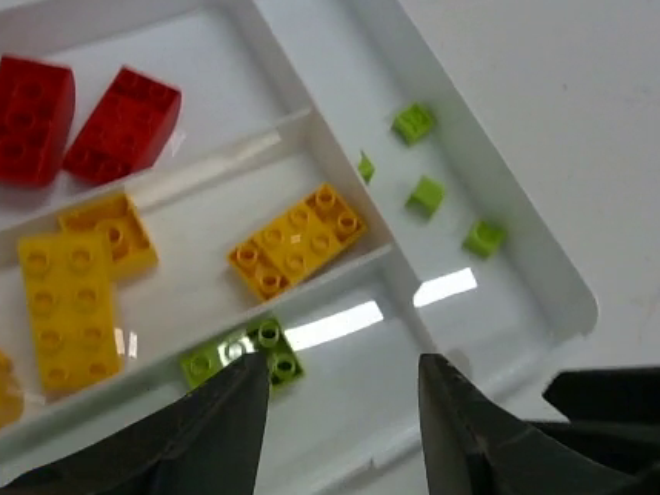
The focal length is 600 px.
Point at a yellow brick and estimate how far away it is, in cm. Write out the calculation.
Position in the image: (68, 265)
Endpoints: (60, 234), (82, 387)
Apparent span = √((82 - 60)² + (387 - 234)²) = 155 px
Physical span ≈ 6.3 cm
Depth = focal length × physical span / apparent span = 600 × 6.3 / 155 = 24.4 cm
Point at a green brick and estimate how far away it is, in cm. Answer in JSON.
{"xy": [413, 123], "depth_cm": 33.2}
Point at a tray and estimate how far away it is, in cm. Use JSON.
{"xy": [273, 99], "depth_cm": 32.8}
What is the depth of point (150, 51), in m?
0.321
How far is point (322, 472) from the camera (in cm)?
28.0
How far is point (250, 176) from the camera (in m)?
0.313
